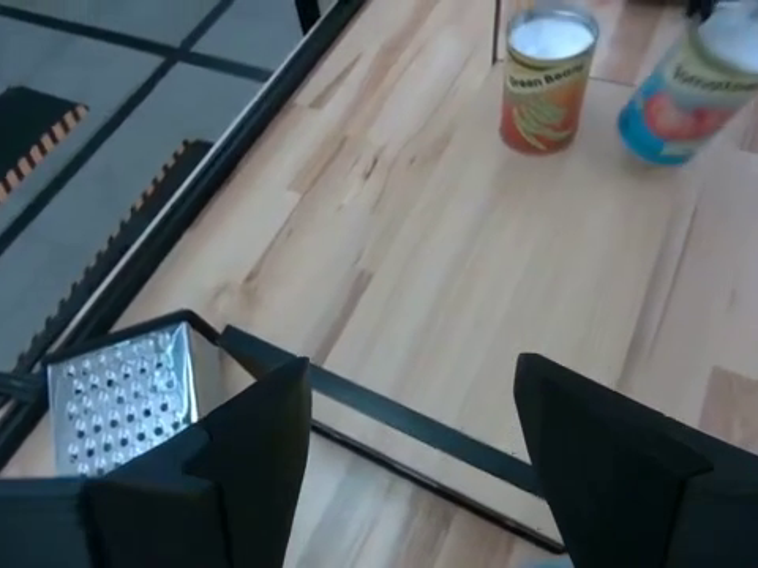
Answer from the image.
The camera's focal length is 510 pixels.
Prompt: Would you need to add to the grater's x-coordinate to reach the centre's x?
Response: yes

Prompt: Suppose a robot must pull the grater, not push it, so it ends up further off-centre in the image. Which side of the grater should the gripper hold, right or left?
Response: left

